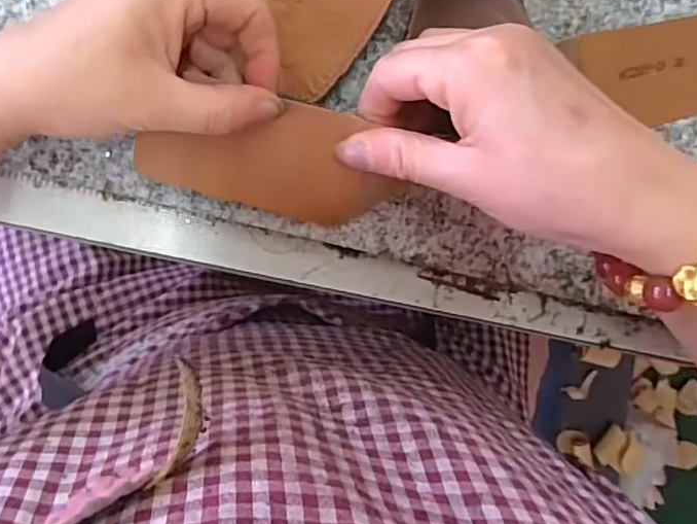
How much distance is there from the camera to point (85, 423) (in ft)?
0.778

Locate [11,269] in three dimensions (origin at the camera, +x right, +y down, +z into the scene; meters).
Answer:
(-0.278, 0.006, 0.462)

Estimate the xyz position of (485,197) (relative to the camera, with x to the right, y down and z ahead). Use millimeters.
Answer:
(48, -25, 221)

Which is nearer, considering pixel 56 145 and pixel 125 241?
pixel 56 145

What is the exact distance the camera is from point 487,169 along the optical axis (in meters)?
0.216

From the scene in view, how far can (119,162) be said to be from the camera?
0.267m

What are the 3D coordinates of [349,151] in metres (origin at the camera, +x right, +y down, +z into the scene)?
(-0.001, -0.047, 0.244)

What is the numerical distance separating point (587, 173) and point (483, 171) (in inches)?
1.31

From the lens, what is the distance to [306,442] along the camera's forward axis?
21.7 centimetres

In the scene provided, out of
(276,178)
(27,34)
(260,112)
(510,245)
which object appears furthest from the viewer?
(510,245)

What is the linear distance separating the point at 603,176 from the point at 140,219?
210mm

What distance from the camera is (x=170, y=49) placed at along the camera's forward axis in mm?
214

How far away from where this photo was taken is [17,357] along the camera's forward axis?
1.365 feet

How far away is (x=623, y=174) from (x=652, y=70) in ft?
0.458

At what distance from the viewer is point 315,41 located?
0.861 feet

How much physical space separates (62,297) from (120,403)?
0.747 ft

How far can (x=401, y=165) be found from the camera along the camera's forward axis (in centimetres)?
23.5

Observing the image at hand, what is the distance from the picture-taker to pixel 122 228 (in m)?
0.292

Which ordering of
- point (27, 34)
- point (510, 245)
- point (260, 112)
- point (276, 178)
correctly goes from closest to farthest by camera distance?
point (27, 34) < point (260, 112) < point (276, 178) < point (510, 245)

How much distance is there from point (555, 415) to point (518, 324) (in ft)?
1.899

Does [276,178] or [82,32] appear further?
[276,178]

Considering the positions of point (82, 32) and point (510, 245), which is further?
point (510, 245)
